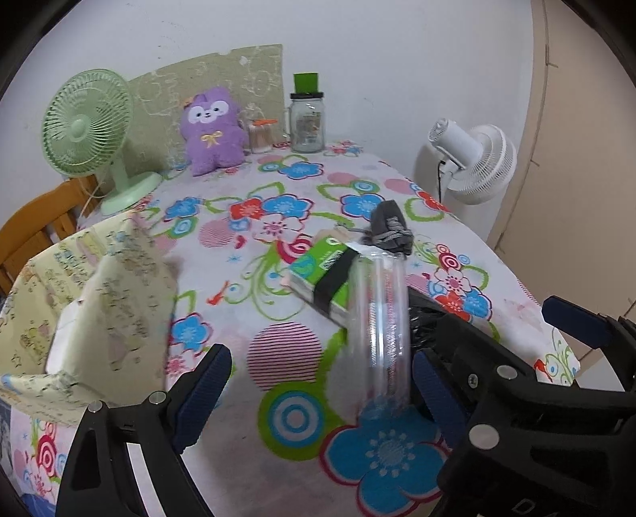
Calculate the distance from the purple plush toy at [211, 130] to the flowered tablecloth at [279, 452].
It comes to 21.3 in.
Can you tell how far the green tissue pack at [324, 271] is from the camera?
7.5 in or so.
Range to the purple plush toy at [211, 130]?
I'd estimate 17.1 in.
Is the distance from the camera to the small jar at [260, 135] greater than the distance to the spot at pixel [391, 340]?
Yep
So how far away from us is the rolled grey sock at [390, 227] in this picture?
The camera is 8.7 in from the rolled grey sock at [390, 227].
Which object, the spot at pixel [302, 259] or the flowered tablecloth at [279, 452], has more distance to the camera?
The spot at pixel [302, 259] is more distant.
Report the depth value at the spot at pixel [260, 449].
Around 4.7 in.
